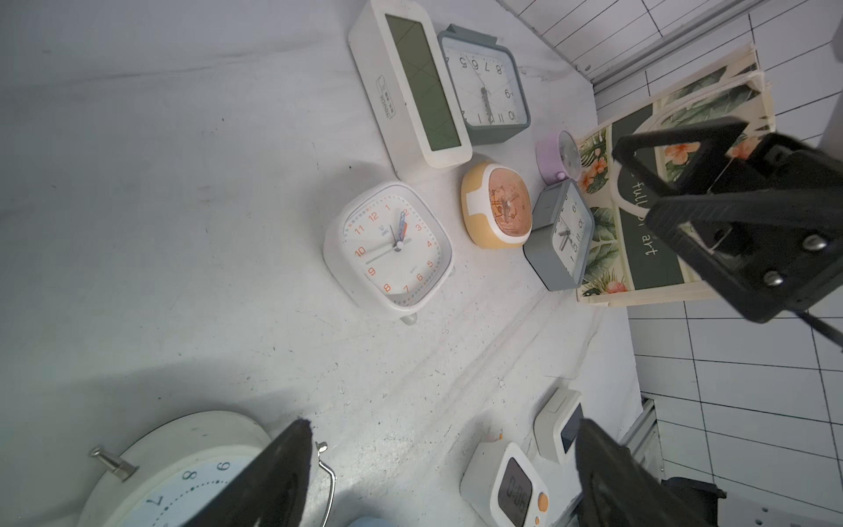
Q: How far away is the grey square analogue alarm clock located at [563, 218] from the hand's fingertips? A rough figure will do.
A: 15 inches
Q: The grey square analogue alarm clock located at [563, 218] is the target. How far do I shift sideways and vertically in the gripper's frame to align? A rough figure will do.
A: right: 7 inches and down: 2 inches
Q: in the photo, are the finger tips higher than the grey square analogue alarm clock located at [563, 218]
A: no
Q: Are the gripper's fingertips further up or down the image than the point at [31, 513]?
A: up
